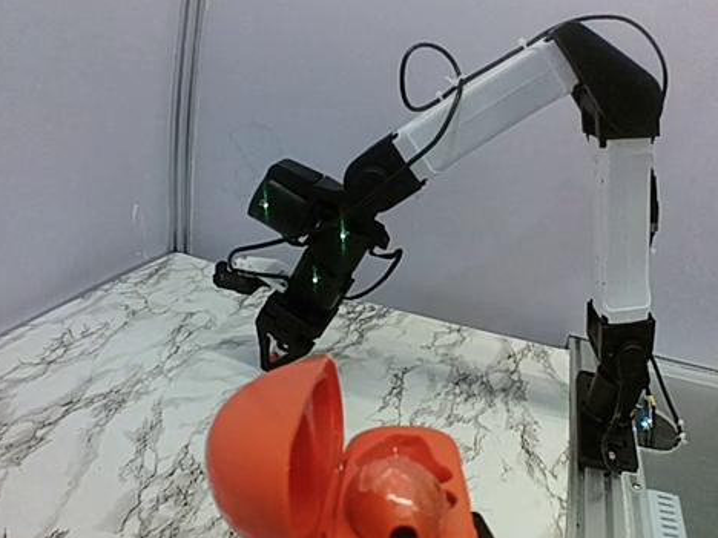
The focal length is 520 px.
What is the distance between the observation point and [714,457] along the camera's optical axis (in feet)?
1.607

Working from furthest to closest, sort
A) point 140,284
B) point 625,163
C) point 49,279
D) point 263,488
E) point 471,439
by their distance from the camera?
point 140,284, point 49,279, point 471,439, point 625,163, point 263,488

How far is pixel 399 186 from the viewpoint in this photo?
0.467 meters

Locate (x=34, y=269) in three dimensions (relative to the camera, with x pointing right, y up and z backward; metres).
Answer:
(-0.475, -0.001, -0.657)

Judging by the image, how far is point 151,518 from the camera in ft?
1.228

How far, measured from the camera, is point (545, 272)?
0.751m

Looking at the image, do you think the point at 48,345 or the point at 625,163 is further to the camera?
the point at 48,345

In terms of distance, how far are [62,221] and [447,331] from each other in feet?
1.969

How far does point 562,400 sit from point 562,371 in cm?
7.2

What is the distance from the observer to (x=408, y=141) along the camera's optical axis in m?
0.458

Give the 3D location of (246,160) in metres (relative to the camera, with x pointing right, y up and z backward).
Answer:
(-0.200, 0.190, -0.885)

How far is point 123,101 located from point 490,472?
74.6 cm

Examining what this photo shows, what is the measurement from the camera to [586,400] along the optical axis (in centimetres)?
56.3

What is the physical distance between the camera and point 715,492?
1.422 ft

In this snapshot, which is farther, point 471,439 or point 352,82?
point 352,82

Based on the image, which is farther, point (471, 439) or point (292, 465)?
point (471, 439)

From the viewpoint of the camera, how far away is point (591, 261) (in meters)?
0.720

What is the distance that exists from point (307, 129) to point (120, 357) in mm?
461

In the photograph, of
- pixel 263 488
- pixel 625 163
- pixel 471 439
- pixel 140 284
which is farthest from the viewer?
pixel 140 284

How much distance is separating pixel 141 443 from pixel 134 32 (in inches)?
24.61

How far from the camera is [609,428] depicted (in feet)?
1.688

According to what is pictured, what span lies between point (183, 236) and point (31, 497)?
2.198 ft

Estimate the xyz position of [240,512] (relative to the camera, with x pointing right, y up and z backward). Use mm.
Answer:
(-16, -32, -62)
